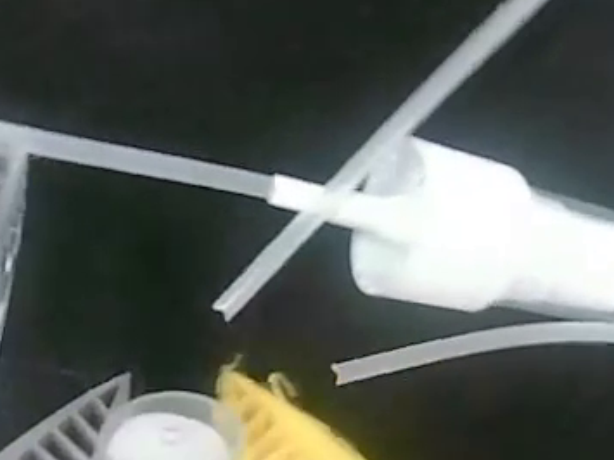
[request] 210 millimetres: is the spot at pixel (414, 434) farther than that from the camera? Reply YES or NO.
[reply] NO
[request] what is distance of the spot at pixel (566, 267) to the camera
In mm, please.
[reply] About 132 millimetres
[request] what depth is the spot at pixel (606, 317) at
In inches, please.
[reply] About 5.7 inches
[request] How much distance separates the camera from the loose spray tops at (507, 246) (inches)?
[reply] About 5.0 inches
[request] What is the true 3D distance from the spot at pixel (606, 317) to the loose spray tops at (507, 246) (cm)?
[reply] About 3.2 centimetres
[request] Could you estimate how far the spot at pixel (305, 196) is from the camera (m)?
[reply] About 0.133 metres
